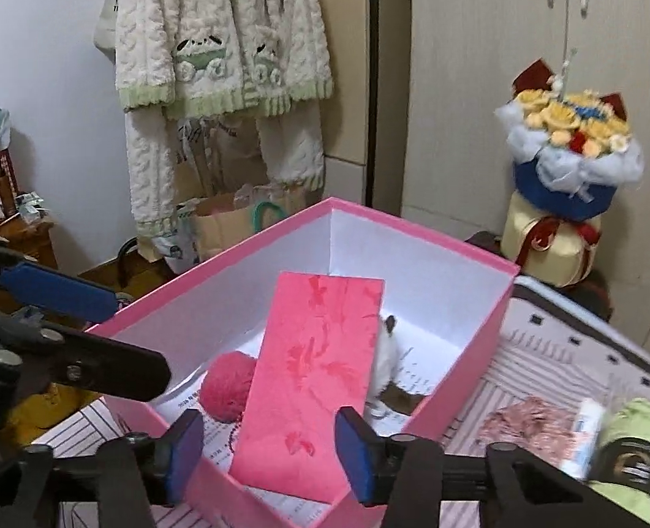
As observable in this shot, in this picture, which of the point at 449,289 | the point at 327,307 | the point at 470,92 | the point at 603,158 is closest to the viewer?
the point at 327,307

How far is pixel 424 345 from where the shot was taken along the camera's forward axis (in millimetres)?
437

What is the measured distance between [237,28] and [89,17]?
0.661 meters

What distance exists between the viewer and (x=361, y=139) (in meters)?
1.278

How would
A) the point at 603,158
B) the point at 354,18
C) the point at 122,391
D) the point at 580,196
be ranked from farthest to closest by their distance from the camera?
1. the point at 354,18
2. the point at 580,196
3. the point at 603,158
4. the point at 122,391

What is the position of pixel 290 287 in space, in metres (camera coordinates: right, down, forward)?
(-0.028, 0.020, 0.380)

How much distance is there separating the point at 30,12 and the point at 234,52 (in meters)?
0.754

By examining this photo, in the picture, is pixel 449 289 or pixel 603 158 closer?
pixel 449 289

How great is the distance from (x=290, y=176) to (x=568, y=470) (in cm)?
116.8

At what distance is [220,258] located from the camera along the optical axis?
14.41 inches

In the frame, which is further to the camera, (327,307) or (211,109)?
(211,109)

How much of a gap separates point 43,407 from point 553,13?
1.616 m

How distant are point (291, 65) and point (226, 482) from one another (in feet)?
3.609

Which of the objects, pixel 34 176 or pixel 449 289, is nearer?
pixel 449 289

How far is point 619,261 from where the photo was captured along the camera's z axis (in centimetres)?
88.3

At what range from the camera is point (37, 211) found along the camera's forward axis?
1.045 metres

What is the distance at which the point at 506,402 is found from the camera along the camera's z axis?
0.388 m

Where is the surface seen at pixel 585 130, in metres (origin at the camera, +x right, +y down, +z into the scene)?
(0.425, -0.224, 0.632)

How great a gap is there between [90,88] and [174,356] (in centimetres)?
136.4

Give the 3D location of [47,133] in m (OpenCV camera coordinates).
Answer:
(-0.897, -0.462, 1.272)

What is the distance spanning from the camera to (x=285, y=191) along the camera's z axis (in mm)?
1318

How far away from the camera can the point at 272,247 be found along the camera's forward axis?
416mm

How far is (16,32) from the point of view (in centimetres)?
104.4
